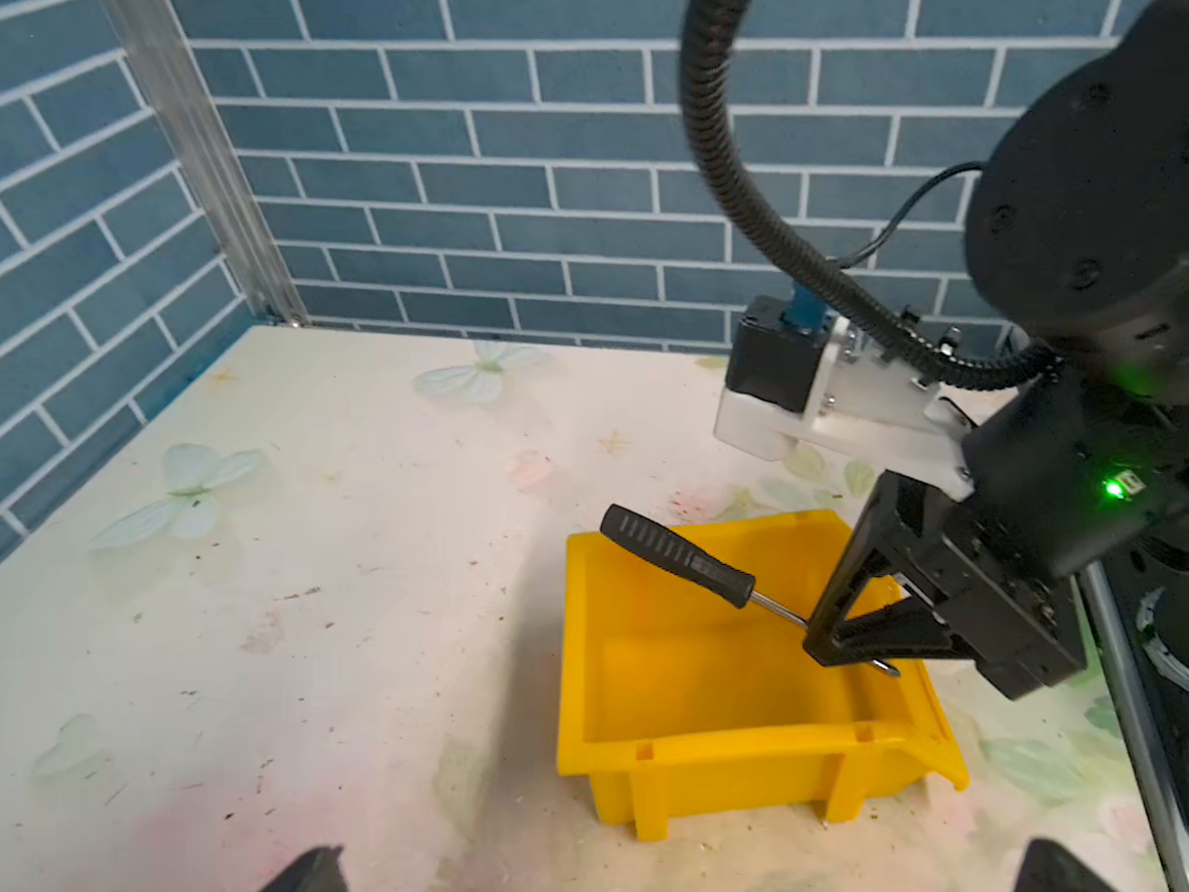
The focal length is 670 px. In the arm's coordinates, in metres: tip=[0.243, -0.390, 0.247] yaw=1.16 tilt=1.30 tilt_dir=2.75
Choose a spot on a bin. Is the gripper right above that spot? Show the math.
Bin: pixel (706, 748)
Where the gripper would land: below the picture
Offset right in the picture ≈ 0.005 m
Offset up in the picture ≈ 0.094 m
Picture right, in the arm's axes = (cos(yaw), sin(yaw)) = (cos(1.16), sin(1.16)) = (0.399, 0.917)
Picture up, in the arm's axes = (-sin(yaw), cos(yaw)) = (-0.917, 0.399)
Move = offset right * picture right + offset up * picture up = 0.005 * (0.399, 0.917) + 0.094 * (-0.917, 0.399) = (-0.084, 0.042) m
Goal = tip + move = (0.243, -0.390) + (-0.084, 0.042) = (0.159, -0.348) m
Length of the move = sqrt((-0.084)^2 + 0.042^2) = 0.094 m
Lined up (within 0.02 m)? 0.094 >= 0.02, so no
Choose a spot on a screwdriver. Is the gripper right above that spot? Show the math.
Screwdriver: pixel (681, 559)
Where the gripper would land: below the picture
Offset right in the picture ≈ -0.002 m
Offset up in the picture ≈ 0.158 m
Picture right, in the arm's axes = (cos(yaw), sin(yaw)) = (cos(1.16), sin(1.16)) = (0.399, 0.917)
Picture up, in the arm's axes = (-sin(yaw), cos(yaw)) = (-0.917, 0.399)
Move = offset right * picture right + offset up * picture up = -0.002 * (0.399, 0.917) + 0.158 * (-0.917, 0.399) = (-0.146, 0.061) m
Goal = tip + move = (0.243, -0.390) + (-0.146, 0.061) = (0.097, -0.329) m
Length of the move = sqrt((-0.146)^2 + 0.061^2) = 0.158 m
Lined up (within 0.02 m)? 0.158 >= 0.02, so no
